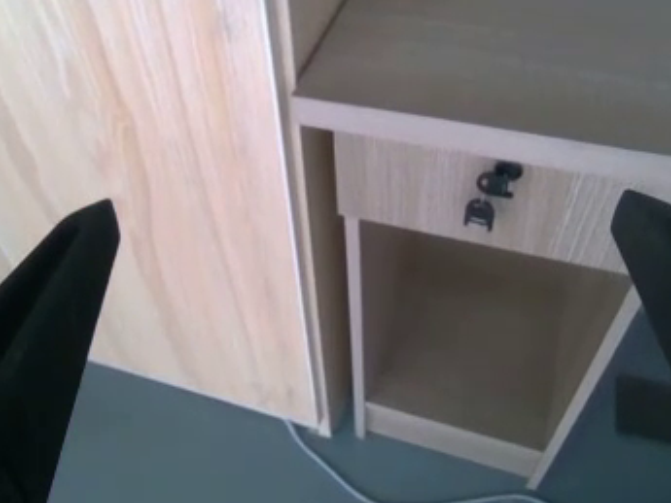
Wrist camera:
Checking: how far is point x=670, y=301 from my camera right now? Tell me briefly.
Maybe 4.4 inches.
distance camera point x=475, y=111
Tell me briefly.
It's roughly 19.1 inches from the lens.
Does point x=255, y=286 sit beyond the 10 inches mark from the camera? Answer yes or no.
Yes.
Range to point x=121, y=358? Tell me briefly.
Around 39.7 inches.
